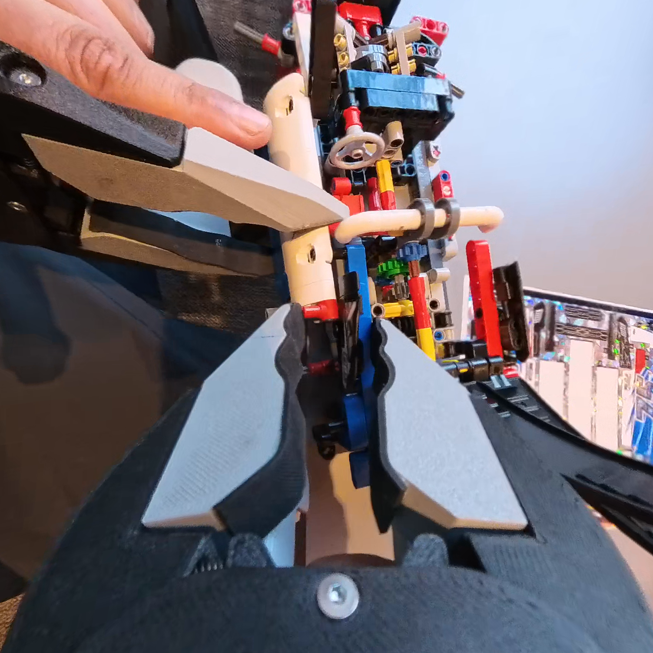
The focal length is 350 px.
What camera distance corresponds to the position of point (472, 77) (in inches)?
9.62

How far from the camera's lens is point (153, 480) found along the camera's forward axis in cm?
6.9

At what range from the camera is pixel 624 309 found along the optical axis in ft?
0.84

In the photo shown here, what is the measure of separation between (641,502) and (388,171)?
0.486 ft

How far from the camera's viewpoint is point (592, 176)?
264 mm

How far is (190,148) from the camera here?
0.370ft

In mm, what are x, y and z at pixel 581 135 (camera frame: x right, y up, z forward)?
(188, 138, 265)

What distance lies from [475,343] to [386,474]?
10.7 centimetres

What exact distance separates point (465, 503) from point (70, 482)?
0.28 m

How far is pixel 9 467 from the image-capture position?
22.8cm

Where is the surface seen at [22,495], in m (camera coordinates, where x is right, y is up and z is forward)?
(-0.201, -0.113, 0.228)

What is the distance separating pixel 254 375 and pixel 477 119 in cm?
23.9

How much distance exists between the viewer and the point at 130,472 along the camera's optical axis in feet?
0.23

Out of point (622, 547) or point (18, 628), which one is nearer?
point (18, 628)

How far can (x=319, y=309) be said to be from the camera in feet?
0.48

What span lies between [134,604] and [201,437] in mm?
33

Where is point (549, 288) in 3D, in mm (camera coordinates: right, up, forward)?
(155, 24, 241)

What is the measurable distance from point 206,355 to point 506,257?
0.24 meters

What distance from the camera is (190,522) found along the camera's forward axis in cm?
6.1
